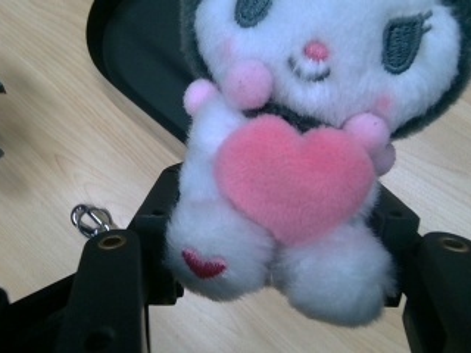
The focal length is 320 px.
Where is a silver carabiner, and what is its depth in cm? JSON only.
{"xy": [84, 211], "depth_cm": 30.2}
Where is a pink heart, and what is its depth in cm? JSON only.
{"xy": [296, 178], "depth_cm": 6.3}
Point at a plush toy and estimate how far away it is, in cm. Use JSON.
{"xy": [278, 140], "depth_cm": 6.4}
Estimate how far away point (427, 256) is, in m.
0.067
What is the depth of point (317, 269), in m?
0.066
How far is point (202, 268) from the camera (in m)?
0.069
